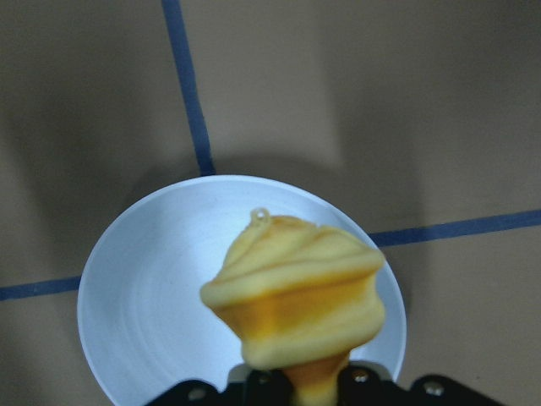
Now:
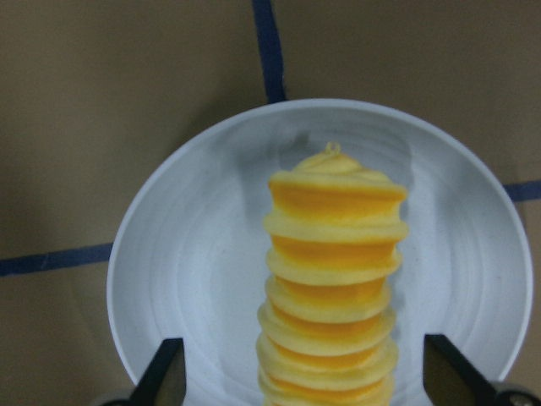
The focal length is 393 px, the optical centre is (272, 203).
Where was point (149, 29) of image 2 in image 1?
[107, 117]
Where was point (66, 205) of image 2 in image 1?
[50, 246]
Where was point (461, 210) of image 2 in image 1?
hidden
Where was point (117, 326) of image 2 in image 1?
[86, 341]
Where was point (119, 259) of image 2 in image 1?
[86, 290]
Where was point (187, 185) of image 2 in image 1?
[137, 233]
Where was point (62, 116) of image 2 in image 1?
[46, 180]
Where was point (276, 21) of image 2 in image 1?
[201, 111]
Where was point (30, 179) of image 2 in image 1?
[22, 227]
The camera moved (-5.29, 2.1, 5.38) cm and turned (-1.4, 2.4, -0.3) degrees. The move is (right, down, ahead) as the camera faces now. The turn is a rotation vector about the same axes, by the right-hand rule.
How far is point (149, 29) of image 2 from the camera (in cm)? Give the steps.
Same point in image 1: (107, 117)
Lens distortion: small
With the camera's turn undone = (107, 117) rotated by (1.4, -2.4, 0.3) degrees = (87, 104)
Shift in y = 104 - 29 = 75 px
Pixels from centre = 104 - 203 = -99 px
Depth = (focal length * move down - pixels from centre * move ahead) / shift = (393 * 2.1 - (-99) * 5.38) / 75 = (825.3 - (-532.62)) / 75 = 1357.92 / 75 = 18.1 cm
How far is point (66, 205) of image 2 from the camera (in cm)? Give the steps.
Same point in image 1: (50, 246)
Lens distortion: small
With the camera's turn undone = (50, 246) rotated by (1.4, -2.4, 0.3) degrees = (28, 236)
Shift in x = 28 - 66 = -38 px
Pixels from centre = 28 - 272 = -244 px
Depth = (focal length * move right - pixels from centre * move ahead) / shift = (393 * (-5.29) - (-244) * 5.38) / (-38) = (-2078.97 - (-1312.72)) / (-38) = -766.25 / (-38) = 20.2 cm
